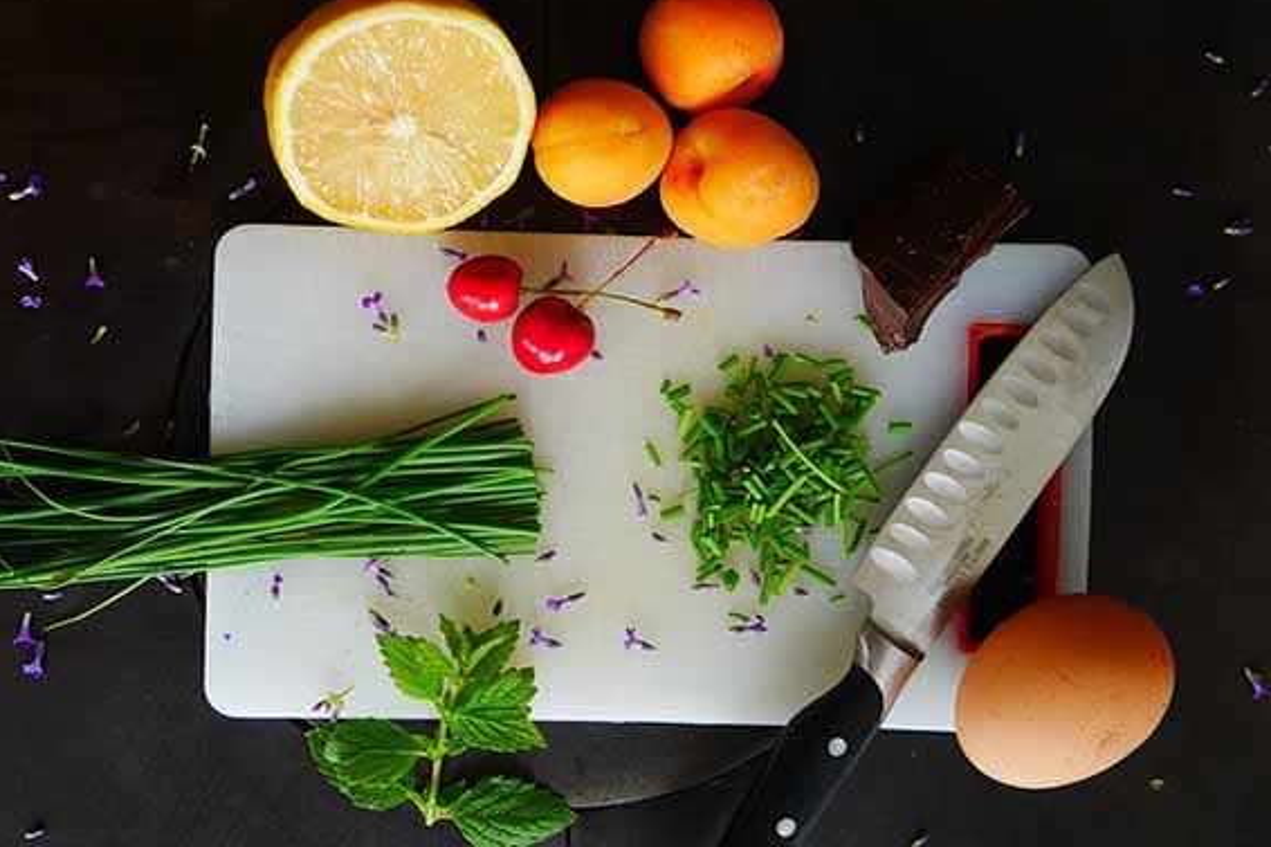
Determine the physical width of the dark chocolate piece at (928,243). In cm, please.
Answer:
approximately 3 centimeters
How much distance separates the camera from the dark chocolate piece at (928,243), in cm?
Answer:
approximately 51 centimeters
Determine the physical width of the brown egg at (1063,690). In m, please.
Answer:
approximately 0.04 meters
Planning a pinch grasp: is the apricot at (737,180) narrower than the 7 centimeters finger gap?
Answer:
yes
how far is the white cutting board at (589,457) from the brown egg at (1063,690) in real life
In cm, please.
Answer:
approximately 14 centimeters
